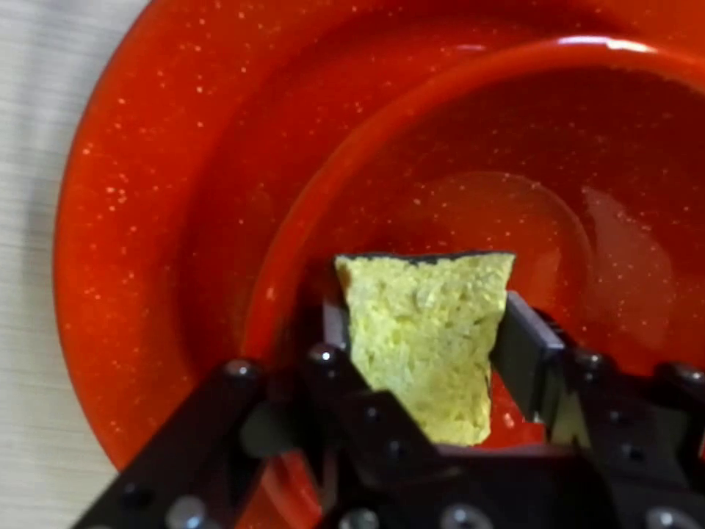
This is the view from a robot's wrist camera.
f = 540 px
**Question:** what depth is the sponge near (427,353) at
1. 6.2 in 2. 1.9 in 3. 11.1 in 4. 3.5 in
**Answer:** 1.

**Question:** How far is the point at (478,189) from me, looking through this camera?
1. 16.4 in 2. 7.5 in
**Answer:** 2.

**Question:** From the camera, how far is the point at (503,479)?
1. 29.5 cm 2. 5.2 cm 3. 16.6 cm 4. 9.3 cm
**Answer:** 4.

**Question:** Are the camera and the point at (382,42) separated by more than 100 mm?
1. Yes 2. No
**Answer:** 1.

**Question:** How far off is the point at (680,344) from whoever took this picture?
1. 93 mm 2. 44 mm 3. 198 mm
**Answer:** 3.

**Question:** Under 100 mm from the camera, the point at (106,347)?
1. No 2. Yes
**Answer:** 1.

